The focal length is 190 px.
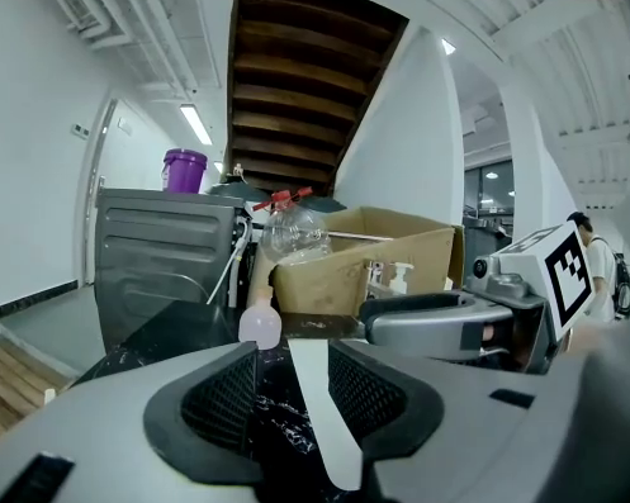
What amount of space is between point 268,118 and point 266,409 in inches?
86.68

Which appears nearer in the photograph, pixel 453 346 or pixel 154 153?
pixel 453 346

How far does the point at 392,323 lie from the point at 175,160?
2.572 ft

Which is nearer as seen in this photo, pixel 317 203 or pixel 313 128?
pixel 317 203

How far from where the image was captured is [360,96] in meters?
1.494

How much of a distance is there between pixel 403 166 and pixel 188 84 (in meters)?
2.630

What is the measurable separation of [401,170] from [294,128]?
1.174 meters

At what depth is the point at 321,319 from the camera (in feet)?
1.617

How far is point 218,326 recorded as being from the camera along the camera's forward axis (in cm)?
35.7

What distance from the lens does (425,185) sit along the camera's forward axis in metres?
1.090

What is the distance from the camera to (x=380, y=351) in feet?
0.303

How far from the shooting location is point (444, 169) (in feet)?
3.110

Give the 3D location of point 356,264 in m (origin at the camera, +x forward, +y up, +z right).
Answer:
(0.527, -0.035, 0.116)

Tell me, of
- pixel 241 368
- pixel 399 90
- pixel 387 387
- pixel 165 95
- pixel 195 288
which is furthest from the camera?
pixel 165 95

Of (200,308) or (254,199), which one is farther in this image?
(254,199)

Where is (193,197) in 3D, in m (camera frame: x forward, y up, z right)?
(0.508, 0.169, -0.374)

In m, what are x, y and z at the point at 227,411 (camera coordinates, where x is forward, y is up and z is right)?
(0.075, -0.082, -0.042)

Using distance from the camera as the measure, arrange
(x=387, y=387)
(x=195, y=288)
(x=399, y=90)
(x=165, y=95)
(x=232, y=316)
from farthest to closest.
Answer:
1. (x=165, y=95)
2. (x=399, y=90)
3. (x=195, y=288)
4. (x=232, y=316)
5. (x=387, y=387)

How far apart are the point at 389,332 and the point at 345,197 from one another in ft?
7.305

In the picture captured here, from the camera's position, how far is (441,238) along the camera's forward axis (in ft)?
1.799

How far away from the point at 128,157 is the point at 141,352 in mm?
2857

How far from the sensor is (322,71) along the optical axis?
4.299ft

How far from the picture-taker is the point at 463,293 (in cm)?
15.9
